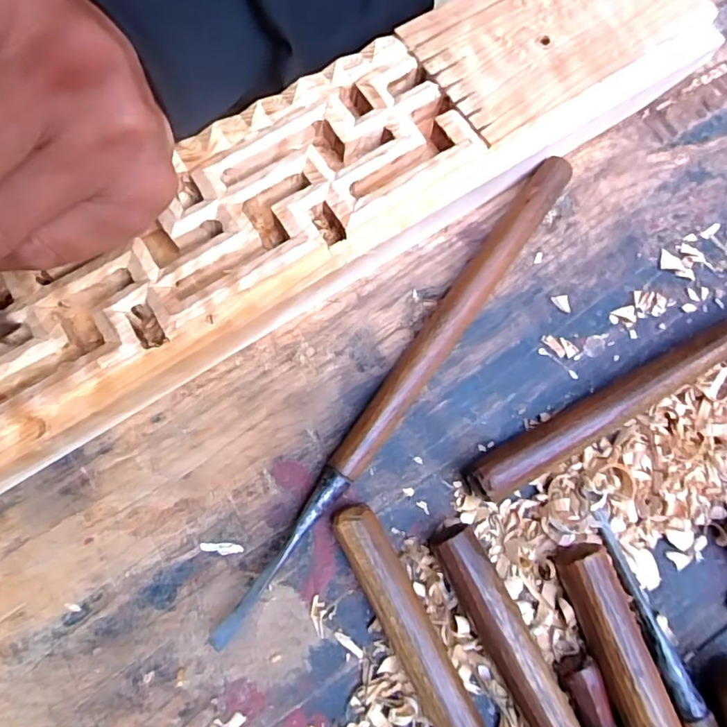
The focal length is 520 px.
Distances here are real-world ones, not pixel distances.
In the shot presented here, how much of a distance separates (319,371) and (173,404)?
0.204ft

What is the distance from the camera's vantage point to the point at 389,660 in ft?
0.656

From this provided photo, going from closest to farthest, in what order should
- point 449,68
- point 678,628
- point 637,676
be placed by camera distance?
1. point 637,676
2. point 678,628
3. point 449,68

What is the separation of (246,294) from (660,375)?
0.170m

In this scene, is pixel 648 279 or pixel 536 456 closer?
pixel 536 456

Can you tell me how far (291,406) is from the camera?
222 mm

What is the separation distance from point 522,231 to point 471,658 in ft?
0.582

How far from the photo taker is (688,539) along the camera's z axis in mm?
215

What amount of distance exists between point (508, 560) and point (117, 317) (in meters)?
0.179

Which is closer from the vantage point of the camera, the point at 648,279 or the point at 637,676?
the point at 637,676

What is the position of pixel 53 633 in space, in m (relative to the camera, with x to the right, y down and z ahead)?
(-0.116, 0.101, 0.196)

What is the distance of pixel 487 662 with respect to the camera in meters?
0.197

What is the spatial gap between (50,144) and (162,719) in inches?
7.72

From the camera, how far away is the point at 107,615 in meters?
0.199

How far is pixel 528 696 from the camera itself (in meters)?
0.185

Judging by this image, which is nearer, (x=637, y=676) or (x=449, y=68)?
(x=637, y=676)

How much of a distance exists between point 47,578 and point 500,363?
7.95 inches

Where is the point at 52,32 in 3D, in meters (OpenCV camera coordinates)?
(-0.077, -0.082, 0.131)

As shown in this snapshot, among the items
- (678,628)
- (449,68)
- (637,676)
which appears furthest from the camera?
(449,68)

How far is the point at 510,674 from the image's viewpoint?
18.7 centimetres

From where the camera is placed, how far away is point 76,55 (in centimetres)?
13.4

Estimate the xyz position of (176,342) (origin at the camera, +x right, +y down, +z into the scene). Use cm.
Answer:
(-7.2, -0.8, 20.1)

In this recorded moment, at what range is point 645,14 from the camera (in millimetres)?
245
